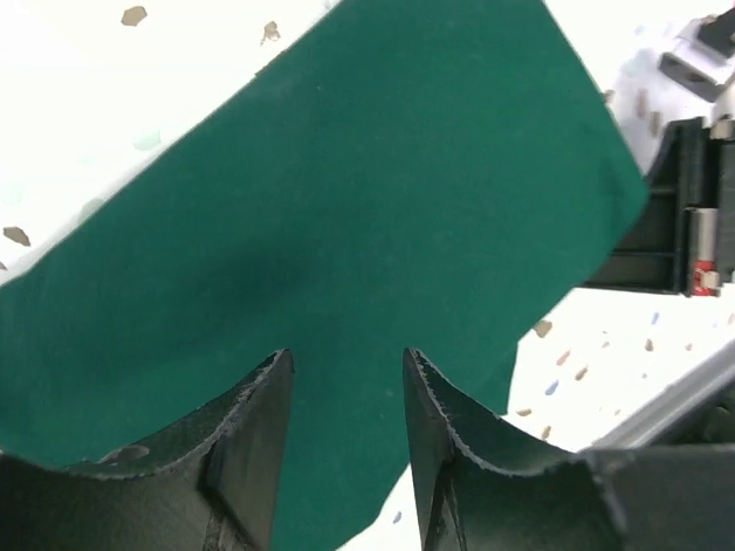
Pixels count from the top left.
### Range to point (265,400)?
It's 10.2 centimetres away.

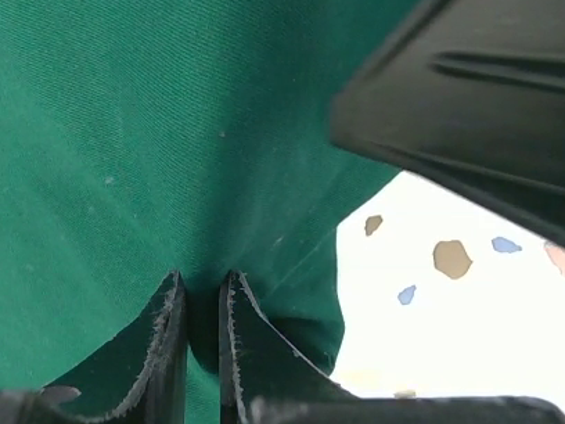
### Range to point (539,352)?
It's 23.9 centimetres away.

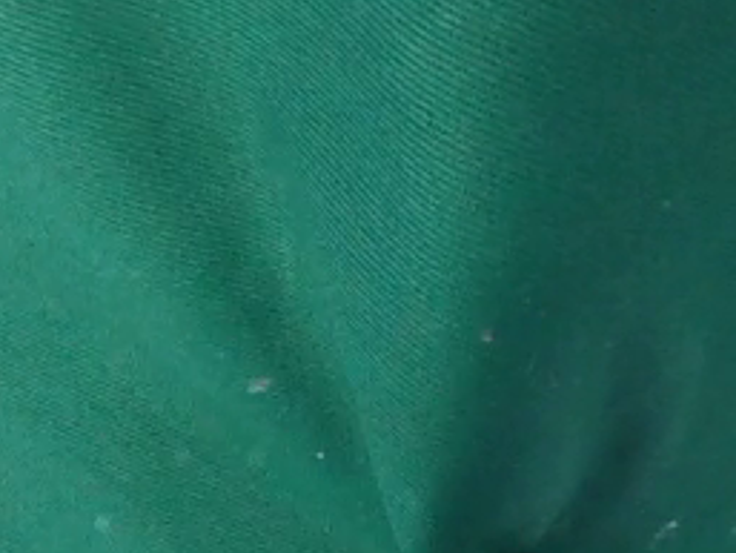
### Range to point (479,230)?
It's 11.6 centimetres away.

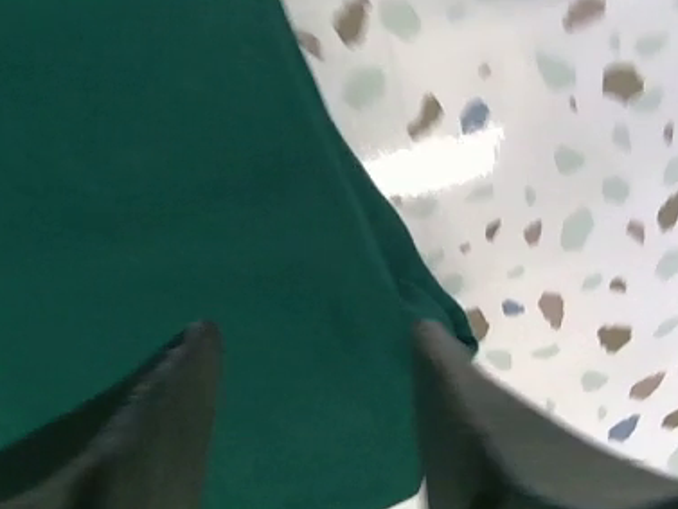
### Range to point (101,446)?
It's 8.4 centimetres away.

